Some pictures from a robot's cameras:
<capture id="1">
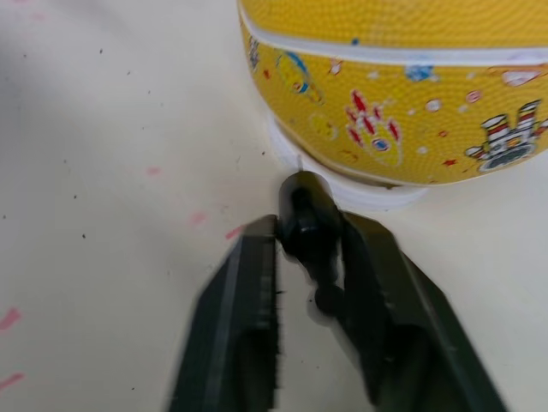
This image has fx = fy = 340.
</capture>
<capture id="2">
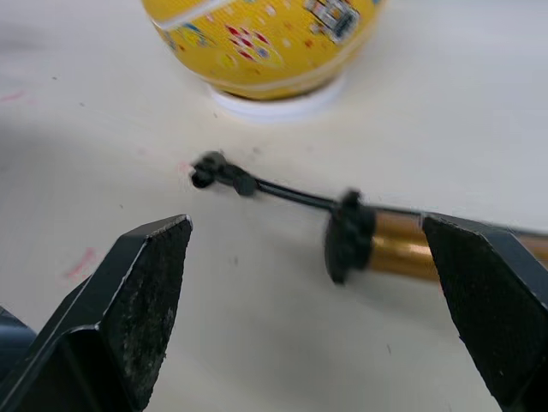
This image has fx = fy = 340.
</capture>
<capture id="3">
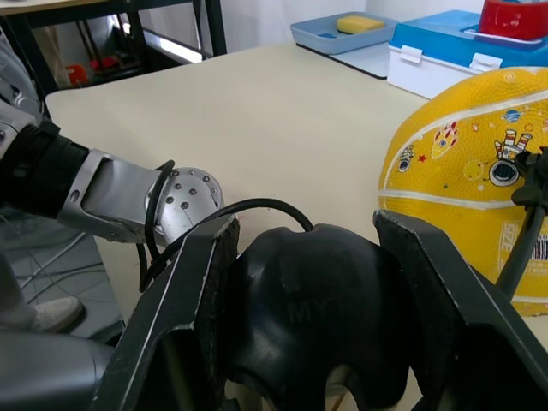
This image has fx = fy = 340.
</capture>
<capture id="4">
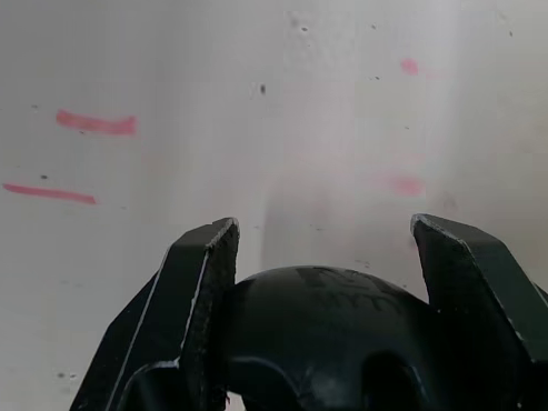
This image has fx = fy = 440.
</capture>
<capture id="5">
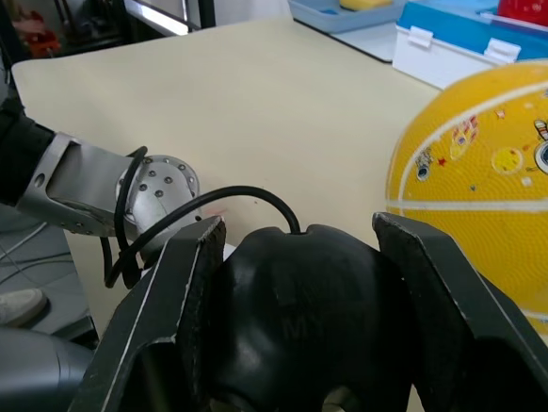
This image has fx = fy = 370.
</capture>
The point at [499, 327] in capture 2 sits 6.8 cm from the camera.
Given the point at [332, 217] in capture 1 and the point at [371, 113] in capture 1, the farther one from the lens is the point at [371, 113] in capture 1.
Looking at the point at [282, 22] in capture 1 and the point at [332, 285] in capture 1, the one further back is the point at [282, 22] in capture 1.
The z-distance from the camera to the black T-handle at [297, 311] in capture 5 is 6.8 cm.
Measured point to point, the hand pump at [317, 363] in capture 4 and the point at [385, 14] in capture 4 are 11.3 cm apart.
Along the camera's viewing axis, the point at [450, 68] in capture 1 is 9.5 cm out.
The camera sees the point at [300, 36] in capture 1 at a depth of 11.1 cm.
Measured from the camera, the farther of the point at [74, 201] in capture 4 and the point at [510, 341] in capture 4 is the point at [74, 201] in capture 4.
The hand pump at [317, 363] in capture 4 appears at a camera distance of 6.2 cm.
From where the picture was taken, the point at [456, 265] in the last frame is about 6.7 cm away.
